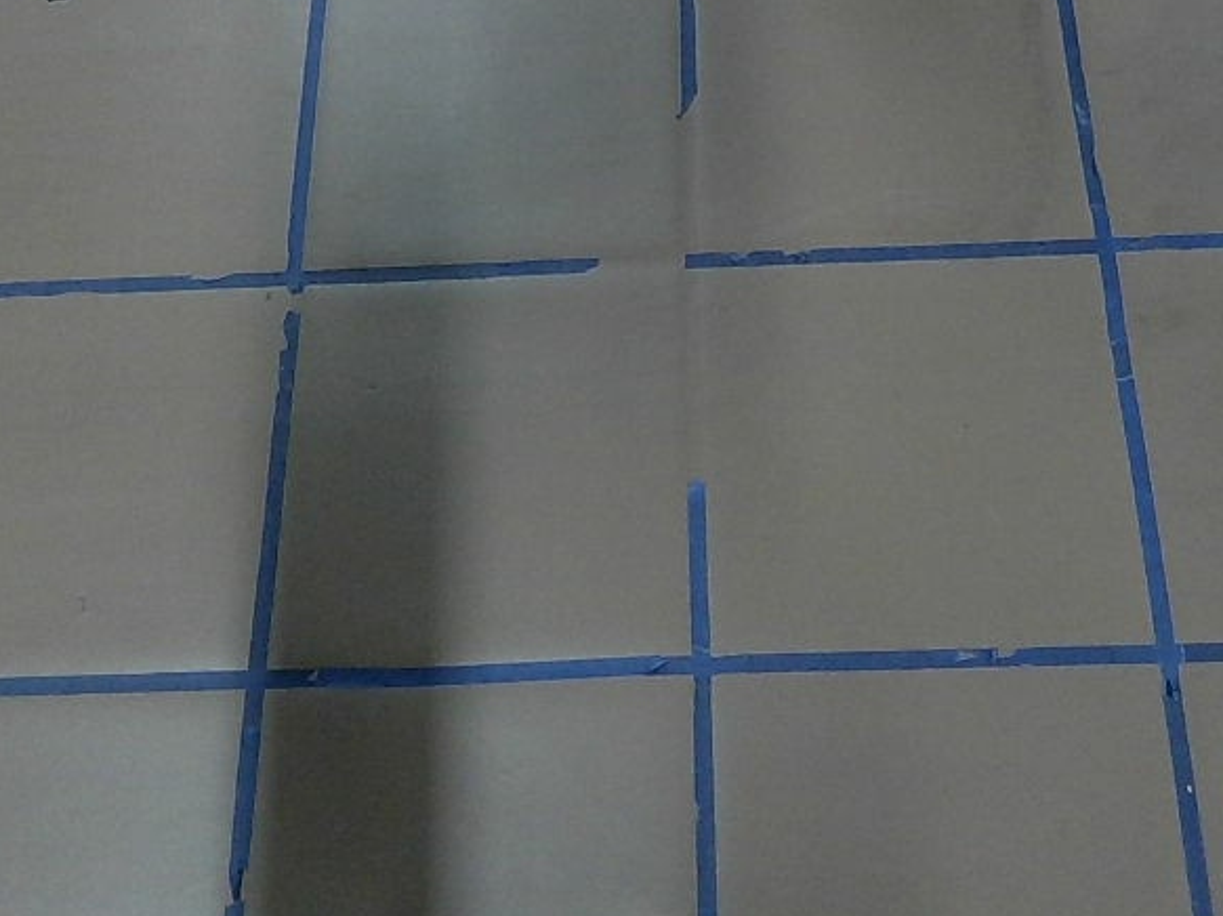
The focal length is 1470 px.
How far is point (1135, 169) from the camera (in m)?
0.896
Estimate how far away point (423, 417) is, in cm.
85.4
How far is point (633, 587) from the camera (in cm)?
80.3
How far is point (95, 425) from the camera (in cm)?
86.2
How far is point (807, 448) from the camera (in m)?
0.831
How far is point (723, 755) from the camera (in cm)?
76.6
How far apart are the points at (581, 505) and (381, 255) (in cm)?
20.4
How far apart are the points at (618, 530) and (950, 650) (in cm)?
19.0
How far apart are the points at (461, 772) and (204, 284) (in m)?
0.335
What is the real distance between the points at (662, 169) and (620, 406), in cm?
15.6
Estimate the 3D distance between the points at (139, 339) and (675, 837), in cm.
42.8
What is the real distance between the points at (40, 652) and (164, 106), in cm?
35.0
